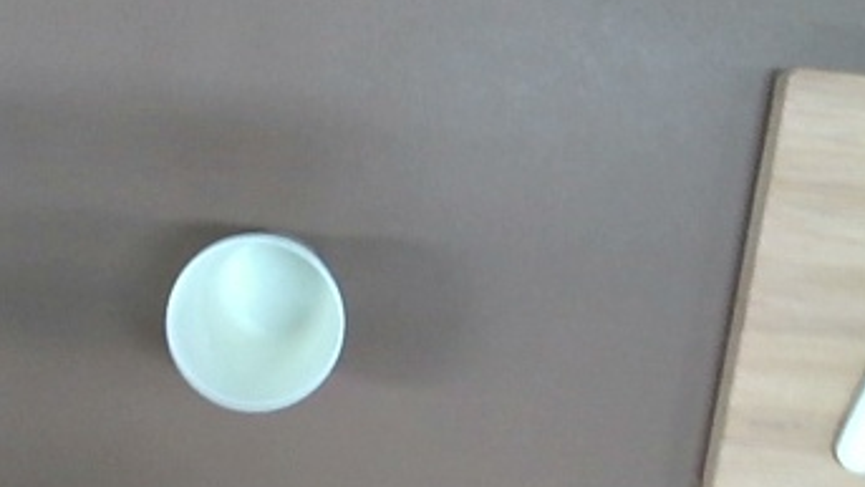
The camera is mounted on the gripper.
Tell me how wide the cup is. around 8.4 centimetres
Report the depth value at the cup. around 49.1 centimetres
